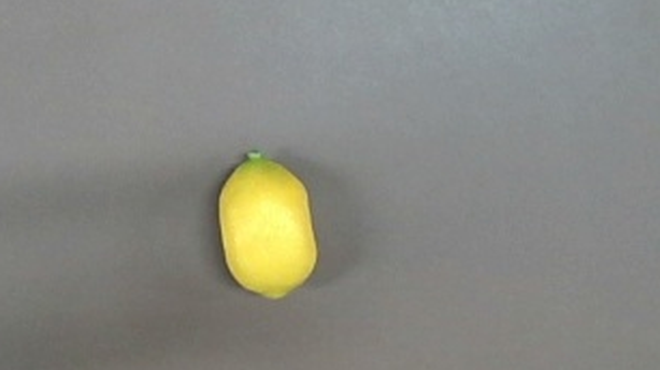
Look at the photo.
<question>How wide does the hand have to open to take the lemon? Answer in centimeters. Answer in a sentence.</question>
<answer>My estimate is 5.4 centimeters.</answer>
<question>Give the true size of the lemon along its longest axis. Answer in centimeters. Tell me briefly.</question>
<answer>9.4 centimeters.</answer>
